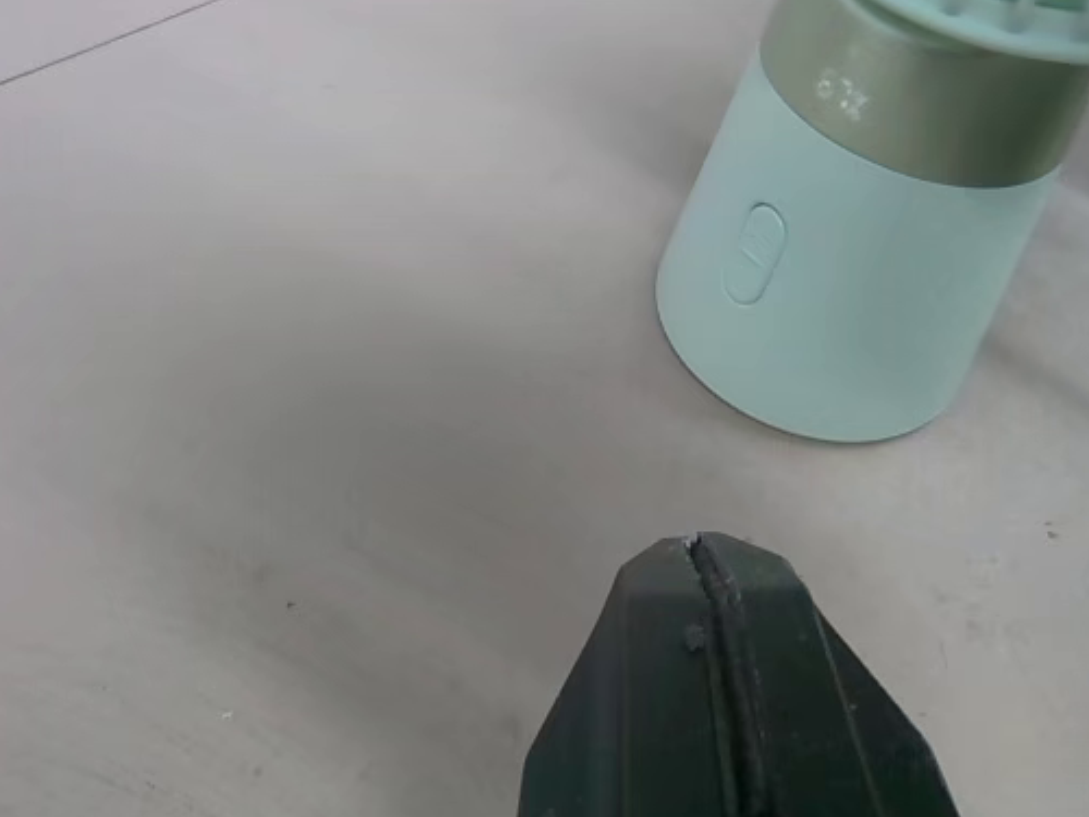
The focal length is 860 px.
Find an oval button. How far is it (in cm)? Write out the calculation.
Location: (756, 249)
Edges: (736, 302), (772, 209)
Size in pixels = √((772 − 736)² + (302 − 209)²) = 100 px
Real size ≈ 2.0 cm
Depth = focal length × real size ÷ size in pixels = 860 × 2.0 ÷ 100 = 17.2 cm
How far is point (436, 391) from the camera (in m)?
0.174
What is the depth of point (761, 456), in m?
0.182
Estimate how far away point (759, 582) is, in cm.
7.8
